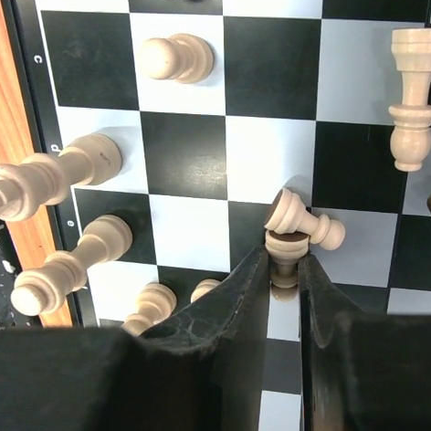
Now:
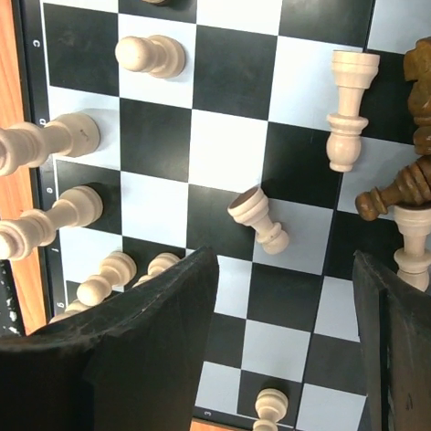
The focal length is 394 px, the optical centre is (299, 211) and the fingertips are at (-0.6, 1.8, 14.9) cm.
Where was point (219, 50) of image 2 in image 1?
[252, 44]
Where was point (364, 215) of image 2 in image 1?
out of view
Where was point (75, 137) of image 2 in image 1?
[95, 163]
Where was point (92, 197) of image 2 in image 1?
[120, 227]
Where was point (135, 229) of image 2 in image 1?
[171, 257]
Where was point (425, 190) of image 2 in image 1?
out of view
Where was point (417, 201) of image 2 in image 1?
out of view
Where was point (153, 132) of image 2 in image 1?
[183, 147]
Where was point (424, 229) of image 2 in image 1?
out of view
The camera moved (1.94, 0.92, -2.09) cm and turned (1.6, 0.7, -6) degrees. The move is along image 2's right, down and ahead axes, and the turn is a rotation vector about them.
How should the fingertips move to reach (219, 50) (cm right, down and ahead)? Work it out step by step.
In image 1: (252, 44)
Lens distortion: small
Corrected for the turn = (252, 44) rotated by (-1.6, -0.7, 6) degrees = (265, 52)
Disparity in x = 265 - 219 = 46 px
Pixels from centre = 265 - 299 = -34 px
Depth = (focal length × move right - pixels from centre × move ahead) / disparity = (394 × 1.94 - (-34) × (-2.09)) / 46 = (764.36 - 71.06) / 46 = 693.3 / 46 = 15.1 cm
Right of the camera = (x - centre x) × depth / focal length = (219 - 299) × 15.1 / 394 = -3.1 cm
Down from the camera = (y - centre y) × depth / focal length = (50 - 211) × 15.1 / 394 = -6.2 cm
From the fingertips = (right, down, depth) - fingertips = (-3.1, -6.2, 15.1) - (-0.6, 1.8, 14.9) = (-2.5, -8.0, 0.2) cm
Would the fingertips close on that exact spot? no
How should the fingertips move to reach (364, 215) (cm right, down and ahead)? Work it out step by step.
In image 1: out of view, so can't triangulate
Estimated depth ≈ 14.9 cm
Right of the camera = (x - centre x) × depth / focal length = (364 - 299) × 14.9 / 394 = 2.5 cm
Down from the camera = (y - centre y) × depth / focal length = (215 - 211) × 14.9 / 394 = 0.2 cm
From the fingertips = (right, down, depth) - fingertips = (2.5, 0.2, 14.9) - (-0.6, 1.8, 14.9) = (3.1, -1.6, 0.0) cm
Would the fingertips close on that exact spot? maybe
